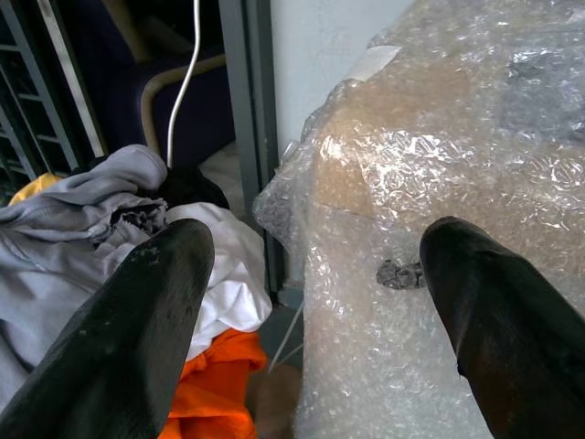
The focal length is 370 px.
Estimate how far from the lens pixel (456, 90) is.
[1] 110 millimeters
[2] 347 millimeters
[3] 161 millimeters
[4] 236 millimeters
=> 3
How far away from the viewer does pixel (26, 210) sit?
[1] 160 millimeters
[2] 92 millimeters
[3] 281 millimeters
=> 3
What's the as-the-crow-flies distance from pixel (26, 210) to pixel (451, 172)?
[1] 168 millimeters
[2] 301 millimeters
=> 2
